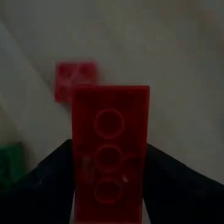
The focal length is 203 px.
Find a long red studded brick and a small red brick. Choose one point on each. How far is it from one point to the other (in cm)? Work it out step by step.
Long red studded brick: at (109, 143), depth ≈ 8.4 cm
Small red brick: at (76, 78), depth ≈ 15.4 cm
Offset across the image ≈ 4.3 cm
Depth offset = 15.4 − 8.4 = 7.0 cm
Total distance = √(offset across the image² + depth offset²) = √(4.3² + 7.0²) = 8.2 cm
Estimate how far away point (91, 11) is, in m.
0.167
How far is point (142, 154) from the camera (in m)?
0.088
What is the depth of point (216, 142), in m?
0.161
